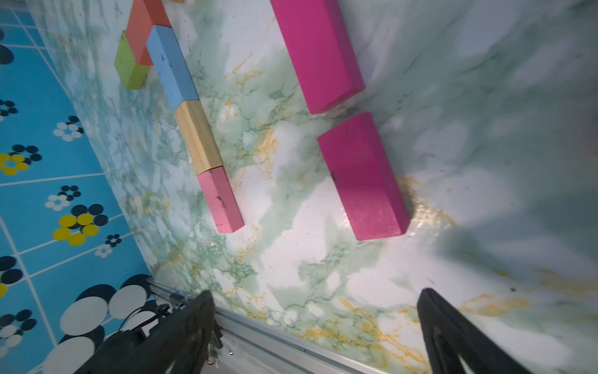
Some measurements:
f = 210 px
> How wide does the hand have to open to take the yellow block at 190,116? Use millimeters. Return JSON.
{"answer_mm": 27}
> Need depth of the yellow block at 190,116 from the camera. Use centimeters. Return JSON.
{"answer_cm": 18.7}
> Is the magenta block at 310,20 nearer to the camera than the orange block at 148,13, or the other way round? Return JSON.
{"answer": "magenta block"}
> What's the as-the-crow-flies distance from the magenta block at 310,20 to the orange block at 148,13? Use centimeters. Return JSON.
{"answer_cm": 16.8}
